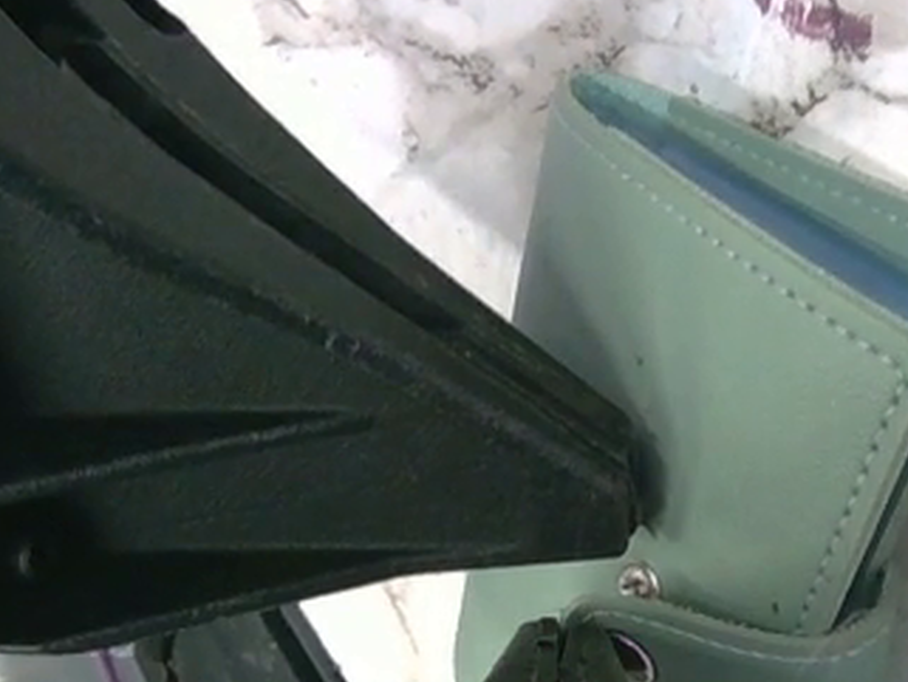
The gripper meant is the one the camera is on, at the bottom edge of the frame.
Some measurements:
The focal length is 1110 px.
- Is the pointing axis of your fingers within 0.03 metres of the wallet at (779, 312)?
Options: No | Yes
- No
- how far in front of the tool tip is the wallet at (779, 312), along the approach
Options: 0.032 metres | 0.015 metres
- 0.015 metres
